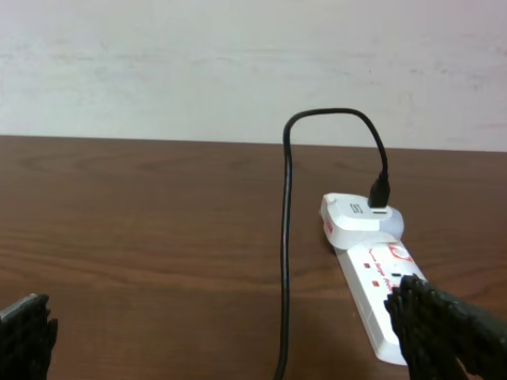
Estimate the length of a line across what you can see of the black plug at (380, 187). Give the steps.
Real size ~ 3.3 cm
Edge pixels: (376, 207), (384, 174)
Size in pixels = sqrt((384 - 376)**2 + (207 - 174)**2) = 34 px
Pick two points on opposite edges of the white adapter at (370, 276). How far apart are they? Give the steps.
Real size ~ 6.6 cm
Edge pixels: (348, 286), (411, 260)
Size in pixels = sqrt((411 - 348)**2 + (286 - 260)**2) = 68 px
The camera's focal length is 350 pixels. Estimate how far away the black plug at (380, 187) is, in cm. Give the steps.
Distance = focal length * real size / size in pixels = 350 * 3.3 / 34 = 34.0 cm
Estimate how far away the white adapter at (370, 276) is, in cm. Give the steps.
Distance = focal length * real size / size in pixels = 350 * 6.6 / 68 = 34.0 cm
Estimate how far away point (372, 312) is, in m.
0.272
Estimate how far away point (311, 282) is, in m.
0.330
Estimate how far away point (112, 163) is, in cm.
54.4
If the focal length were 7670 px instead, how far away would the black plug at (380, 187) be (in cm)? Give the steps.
Distance = focal length * real size / size in pixels = 7670 * 3.3 / 34 = 744.4 cm
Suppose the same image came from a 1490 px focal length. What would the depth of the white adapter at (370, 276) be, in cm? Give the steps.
Distance = focal length * real size / size in pixels = 1490 * 6.6 / 68 = 144.6 cm
